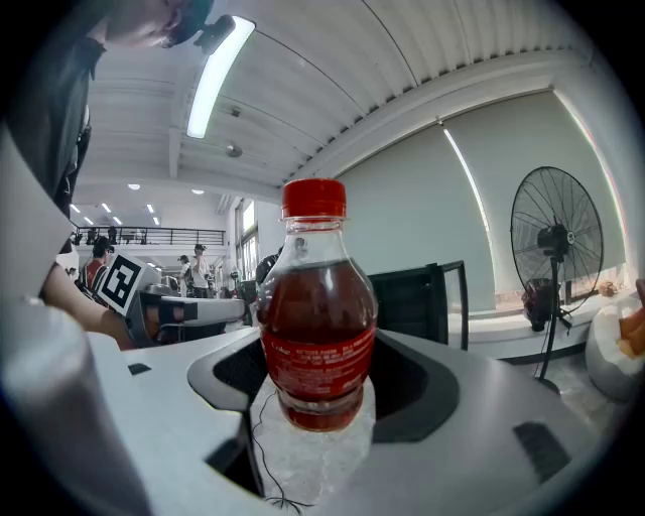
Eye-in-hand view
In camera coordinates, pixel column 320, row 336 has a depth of 69 millimetres.
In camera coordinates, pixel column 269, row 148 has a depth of 1843 millimetres.
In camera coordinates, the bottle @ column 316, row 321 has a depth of 71 millimetres.
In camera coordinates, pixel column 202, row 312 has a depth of 154 millimetres.
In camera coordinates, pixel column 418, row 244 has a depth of 1483 millimetres.
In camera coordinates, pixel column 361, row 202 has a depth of 1954 millimetres.
